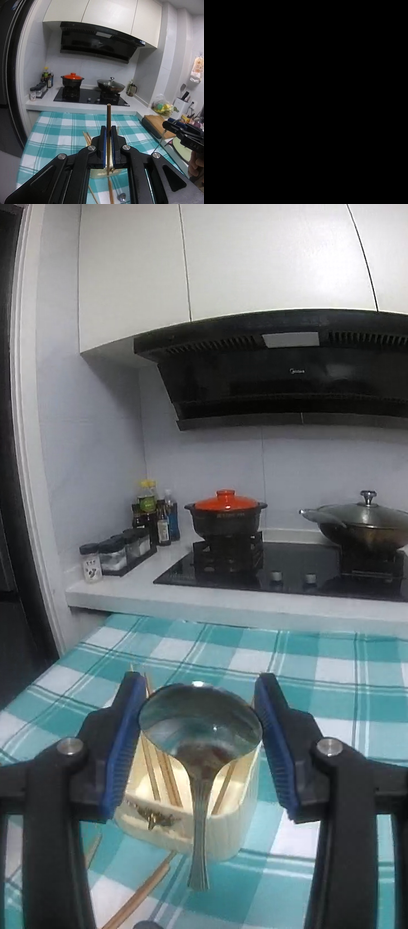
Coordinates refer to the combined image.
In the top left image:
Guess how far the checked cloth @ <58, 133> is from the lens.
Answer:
20.9 in.
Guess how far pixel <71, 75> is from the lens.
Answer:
36.4 in.
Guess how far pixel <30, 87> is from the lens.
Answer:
27.6 in.
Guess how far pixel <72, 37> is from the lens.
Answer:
32.9 in.
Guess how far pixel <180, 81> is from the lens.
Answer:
31.7 in.
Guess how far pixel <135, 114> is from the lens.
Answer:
36.2 in.
